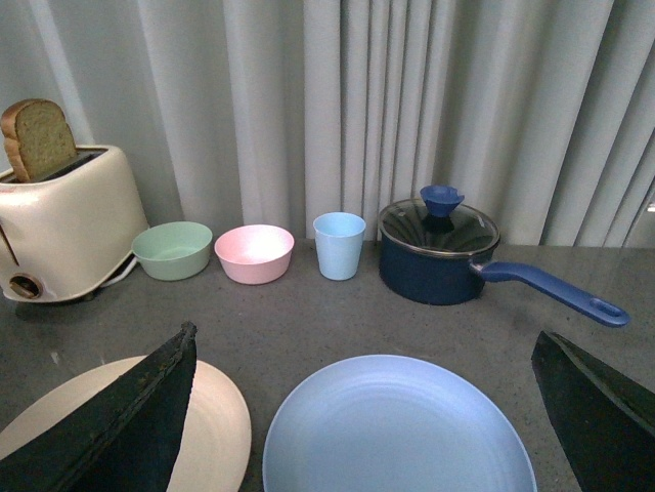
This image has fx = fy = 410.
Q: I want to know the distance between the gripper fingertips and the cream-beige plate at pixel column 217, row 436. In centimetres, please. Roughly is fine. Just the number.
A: 32
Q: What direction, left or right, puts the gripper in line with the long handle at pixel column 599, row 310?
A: right
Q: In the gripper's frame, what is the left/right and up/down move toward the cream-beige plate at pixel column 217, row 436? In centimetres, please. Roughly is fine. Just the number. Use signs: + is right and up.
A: -11, -26
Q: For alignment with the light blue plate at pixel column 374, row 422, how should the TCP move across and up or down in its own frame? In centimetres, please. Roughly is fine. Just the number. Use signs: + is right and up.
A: 4, -27
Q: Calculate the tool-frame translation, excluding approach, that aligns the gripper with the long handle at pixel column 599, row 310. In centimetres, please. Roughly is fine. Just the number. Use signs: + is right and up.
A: 27, -19
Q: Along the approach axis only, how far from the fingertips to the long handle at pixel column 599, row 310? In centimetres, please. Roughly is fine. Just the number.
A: 25
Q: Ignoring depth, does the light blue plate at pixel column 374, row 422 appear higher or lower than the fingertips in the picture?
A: Lower
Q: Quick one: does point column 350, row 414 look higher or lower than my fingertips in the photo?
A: Lower
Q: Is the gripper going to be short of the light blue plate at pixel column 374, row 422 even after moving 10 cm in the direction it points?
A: Yep
